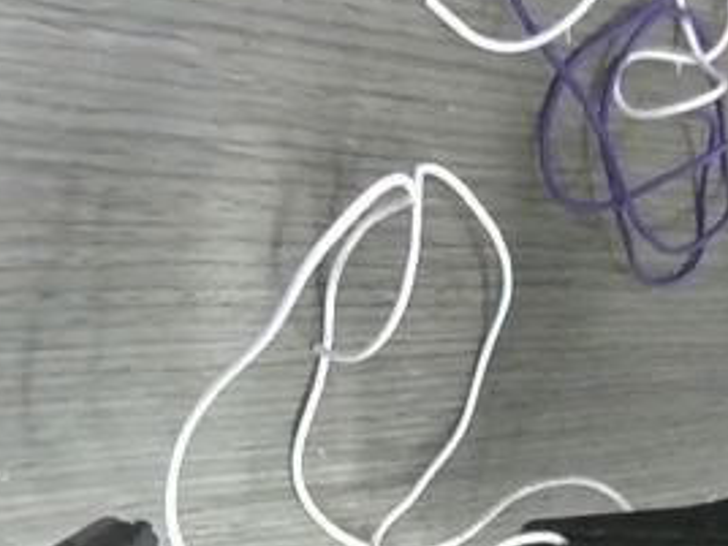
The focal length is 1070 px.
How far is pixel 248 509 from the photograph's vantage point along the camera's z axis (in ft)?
0.71

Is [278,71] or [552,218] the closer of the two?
[278,71]

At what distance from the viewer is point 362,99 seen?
0.21 metres

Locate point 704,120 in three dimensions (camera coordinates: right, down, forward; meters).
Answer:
(0.081, -0.036, 0.254)

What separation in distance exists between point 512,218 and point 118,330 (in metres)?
0.09

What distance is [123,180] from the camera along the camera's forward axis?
189 mm

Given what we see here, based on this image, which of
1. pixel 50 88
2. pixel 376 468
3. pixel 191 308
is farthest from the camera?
pixel 376 468

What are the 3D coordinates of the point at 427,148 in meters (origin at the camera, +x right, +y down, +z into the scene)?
(0.013, -0.024, 0.218)

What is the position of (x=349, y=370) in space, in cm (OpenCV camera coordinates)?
(-0.3, 2.0, 22.0)

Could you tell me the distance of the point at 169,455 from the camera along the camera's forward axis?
0.20m

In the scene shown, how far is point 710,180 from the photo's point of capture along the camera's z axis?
0.26m

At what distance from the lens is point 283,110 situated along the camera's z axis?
0.20m

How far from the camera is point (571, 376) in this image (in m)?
0.25

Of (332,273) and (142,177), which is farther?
(332,273)

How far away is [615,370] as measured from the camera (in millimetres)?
260

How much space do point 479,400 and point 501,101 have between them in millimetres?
66

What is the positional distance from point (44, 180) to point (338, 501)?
9.0 centimetres

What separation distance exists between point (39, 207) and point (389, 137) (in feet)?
0.22

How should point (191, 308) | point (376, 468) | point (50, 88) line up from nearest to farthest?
point (50, 88) → point (191, 308) → point (376, 468)

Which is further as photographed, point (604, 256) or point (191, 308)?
point (604, 256)

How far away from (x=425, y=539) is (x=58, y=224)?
0.360 feet

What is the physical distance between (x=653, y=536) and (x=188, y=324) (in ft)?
0.32

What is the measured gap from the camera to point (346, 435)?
224 millimetres
